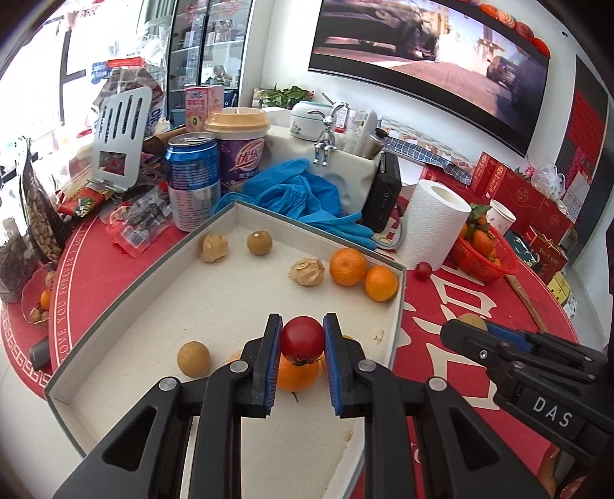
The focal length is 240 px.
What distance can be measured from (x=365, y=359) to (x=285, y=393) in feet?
0.323

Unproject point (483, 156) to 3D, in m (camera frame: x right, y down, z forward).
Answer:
(1.208, -0.700, 1.093)

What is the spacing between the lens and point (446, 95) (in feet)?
3.734

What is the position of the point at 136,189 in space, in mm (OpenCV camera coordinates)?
(-238, -106, 269)

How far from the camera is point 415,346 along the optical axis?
7.82 inches

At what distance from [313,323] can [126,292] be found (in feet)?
0.496

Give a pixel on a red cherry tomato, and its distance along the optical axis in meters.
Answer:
[302, 338], 0.104 meters

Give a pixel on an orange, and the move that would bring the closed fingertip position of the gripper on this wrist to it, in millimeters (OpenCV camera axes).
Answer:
(297, 372), offset (-2, 35, 7)

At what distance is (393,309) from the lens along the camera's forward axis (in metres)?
0.208

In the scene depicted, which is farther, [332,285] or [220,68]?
[220,68]

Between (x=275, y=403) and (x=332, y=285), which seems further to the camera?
(x=332, y=285)

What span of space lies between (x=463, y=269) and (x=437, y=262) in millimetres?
64

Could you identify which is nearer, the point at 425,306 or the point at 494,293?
the point at 425,306

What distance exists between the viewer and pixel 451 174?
1.275m

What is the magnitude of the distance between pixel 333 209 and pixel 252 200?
10.1 centimetres

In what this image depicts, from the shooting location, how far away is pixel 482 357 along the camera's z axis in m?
0.087

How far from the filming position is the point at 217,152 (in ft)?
0.729

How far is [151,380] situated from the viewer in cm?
13.5

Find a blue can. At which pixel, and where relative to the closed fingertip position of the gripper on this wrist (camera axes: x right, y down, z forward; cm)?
[192, 180], offset (-11.3, -11.9, 8.5)

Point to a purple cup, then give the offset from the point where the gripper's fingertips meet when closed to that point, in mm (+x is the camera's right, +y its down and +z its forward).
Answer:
(240, 150), offset (-70, -164, 114)

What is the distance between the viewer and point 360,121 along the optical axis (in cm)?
27.0

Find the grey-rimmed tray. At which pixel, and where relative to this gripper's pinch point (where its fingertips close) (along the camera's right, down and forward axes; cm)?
[397, 307], offset (8.6, 0.6, 6.5)
